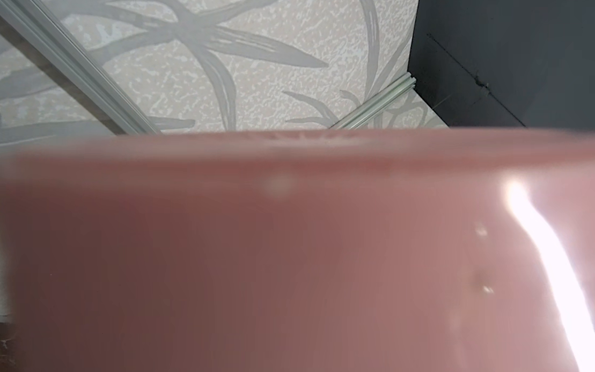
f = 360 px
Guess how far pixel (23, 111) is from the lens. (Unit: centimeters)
47.0 centimeters
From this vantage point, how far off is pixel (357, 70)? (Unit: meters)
0.790 meters
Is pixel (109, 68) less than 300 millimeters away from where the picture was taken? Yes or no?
no
